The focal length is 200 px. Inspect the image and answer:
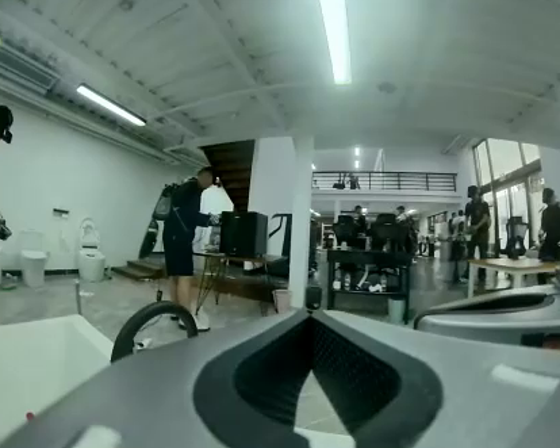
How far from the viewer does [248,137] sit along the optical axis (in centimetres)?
332.9

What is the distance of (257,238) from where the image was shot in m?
2.263

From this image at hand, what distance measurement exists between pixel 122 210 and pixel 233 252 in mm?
3134

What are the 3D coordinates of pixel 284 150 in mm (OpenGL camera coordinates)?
(66, 1287, -3455)

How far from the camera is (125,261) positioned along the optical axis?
3806 millimetres

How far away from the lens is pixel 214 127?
11.351 ft

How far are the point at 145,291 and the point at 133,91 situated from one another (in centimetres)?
281.6

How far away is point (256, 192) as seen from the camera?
348.9 cm

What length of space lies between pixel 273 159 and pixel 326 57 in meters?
1.934

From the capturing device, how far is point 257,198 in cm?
349.0

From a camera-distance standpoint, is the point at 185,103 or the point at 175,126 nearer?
the point at 185,103

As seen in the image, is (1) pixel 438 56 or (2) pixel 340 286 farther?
(2) pixel 340 286

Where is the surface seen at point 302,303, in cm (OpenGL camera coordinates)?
(30.0, -114.5, -281.3)

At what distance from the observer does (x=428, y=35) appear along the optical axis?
1.131m

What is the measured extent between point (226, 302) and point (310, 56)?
321.1 centimetres

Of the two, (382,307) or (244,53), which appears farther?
(382,307)

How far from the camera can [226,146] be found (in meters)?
3.930

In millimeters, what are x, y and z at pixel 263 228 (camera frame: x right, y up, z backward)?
(-199, -49, -2392)

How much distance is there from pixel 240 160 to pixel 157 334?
3395 millimetres

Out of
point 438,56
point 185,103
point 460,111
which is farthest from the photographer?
point 185,103

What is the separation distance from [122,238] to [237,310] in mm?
3053

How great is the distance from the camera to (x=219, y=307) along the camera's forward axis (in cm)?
254.9

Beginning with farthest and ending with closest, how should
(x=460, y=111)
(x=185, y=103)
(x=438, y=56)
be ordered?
(x=185, y=103) > (x=460, y=111) > (x=438, y=56)
